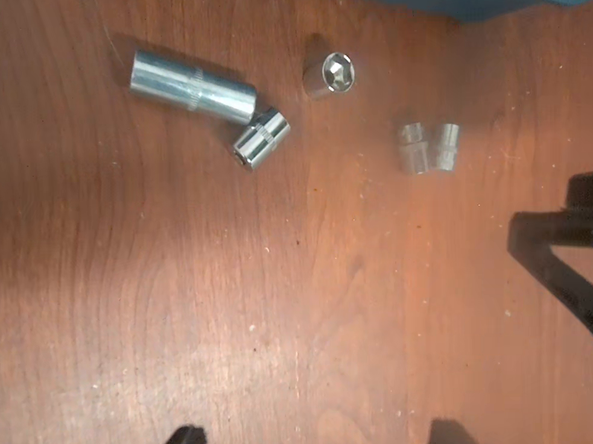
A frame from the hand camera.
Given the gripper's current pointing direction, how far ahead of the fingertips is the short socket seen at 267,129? About 10.7 centimeters
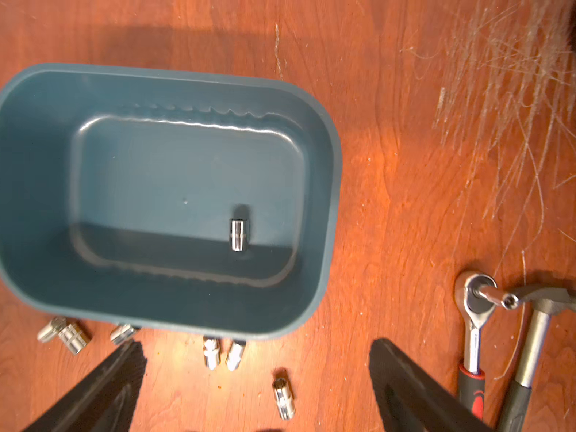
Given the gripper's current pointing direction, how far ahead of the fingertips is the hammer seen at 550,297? About 9.5 centimeters
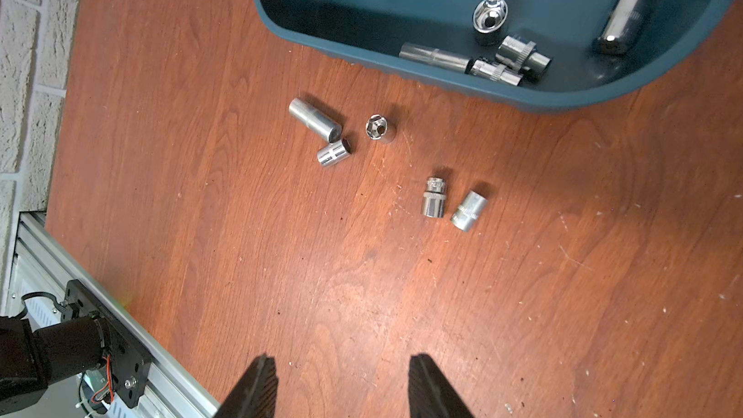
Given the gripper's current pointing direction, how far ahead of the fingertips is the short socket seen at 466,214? About 11.2 centimeters
